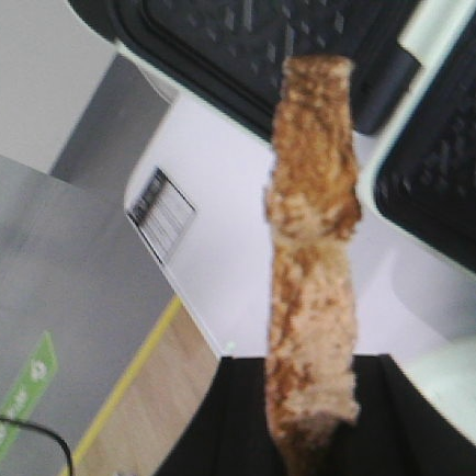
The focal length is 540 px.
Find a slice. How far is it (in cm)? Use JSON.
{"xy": [310, 242], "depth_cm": 9.1}
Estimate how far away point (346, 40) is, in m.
0.300
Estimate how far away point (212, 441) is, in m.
0.091
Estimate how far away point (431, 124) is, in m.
0.304
